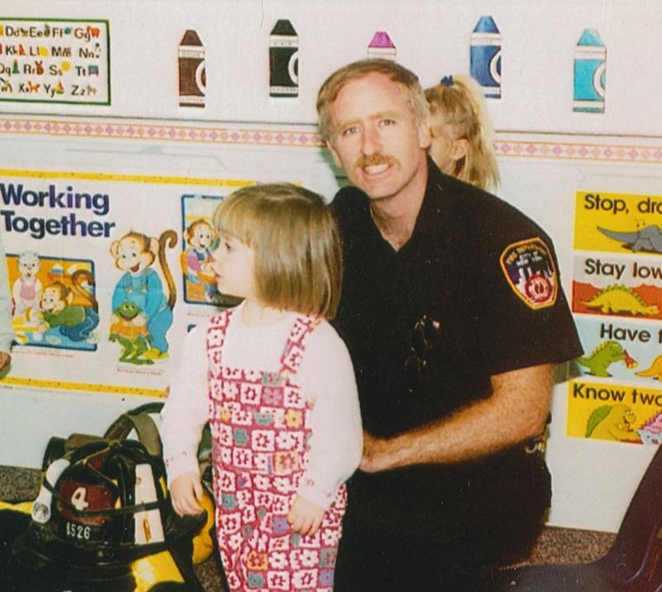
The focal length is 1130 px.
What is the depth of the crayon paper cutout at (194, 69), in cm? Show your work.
Edge pixels: (191, 29), (193, 108)
True size ~ 13.9 cm
Apparent size = sqrt((193 - 191)**2 + (108 - 29)**2) = 79 px
Depth = focal length * true size / apparent size = 1130 * 13.9 / 79 = 198.8 cm
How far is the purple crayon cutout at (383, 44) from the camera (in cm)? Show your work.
Edge pixels: (382, 30), (382, 58)
True size ~ 4.6 cm
Apparent size = 58 - 30 = 28 px
Depth = focal length * true size / apparent size = 1130 * 4.6 / 28 = 185.6 cm
